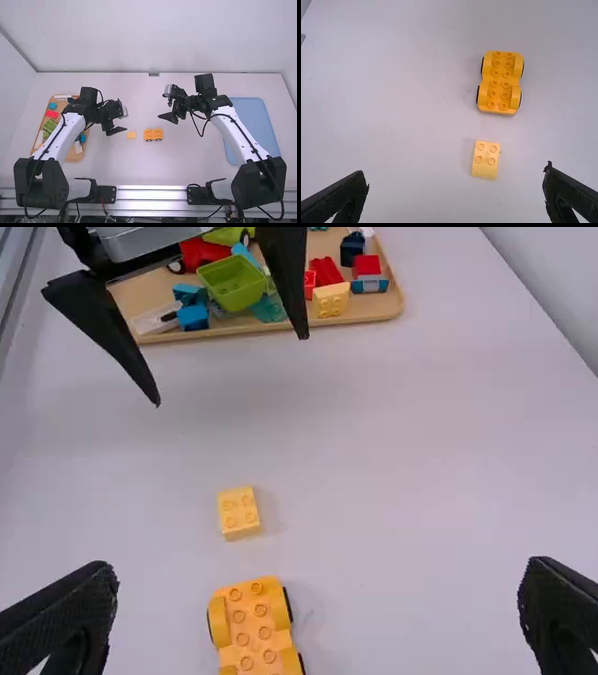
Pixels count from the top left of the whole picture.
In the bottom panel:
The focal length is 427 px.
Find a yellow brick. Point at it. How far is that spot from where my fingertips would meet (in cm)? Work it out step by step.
Where the fingertips would meet: at (321, 583), depth: about 9.5 cm
Yellow brick: at (332, 298), depth: about 51.1 cm
Ahead = object depth - fingertip depth = 51.1 - 9.5 = 41.6 cm
Right of the fingertips: about 1.5 cm
Down from the fingertips: about -19.2 cm
Distance = sqrt(ahead^2 + right^2 + down^2) = sqrt(41.6^2 + 1.5^2 + (-19.2)^2) = 45.8 cm
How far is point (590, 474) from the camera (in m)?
0.412
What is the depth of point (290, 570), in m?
0.351
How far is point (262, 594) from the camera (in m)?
0.318
